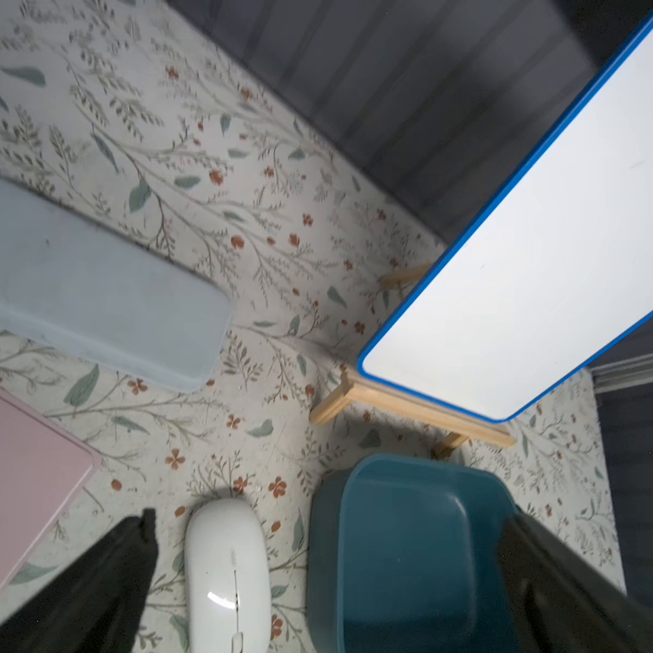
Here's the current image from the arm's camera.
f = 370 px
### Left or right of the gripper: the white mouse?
Left.

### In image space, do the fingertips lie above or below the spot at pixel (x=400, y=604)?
Above.

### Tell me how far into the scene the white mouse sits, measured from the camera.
~10.2 in.

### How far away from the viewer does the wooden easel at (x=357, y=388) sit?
~11.9 in.

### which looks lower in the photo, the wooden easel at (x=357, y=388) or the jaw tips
The jaw tips.

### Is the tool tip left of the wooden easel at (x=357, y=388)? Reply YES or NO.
YES.

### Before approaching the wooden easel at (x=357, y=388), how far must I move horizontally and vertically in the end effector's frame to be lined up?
Right by 1.1 in and down by 3.6 in.

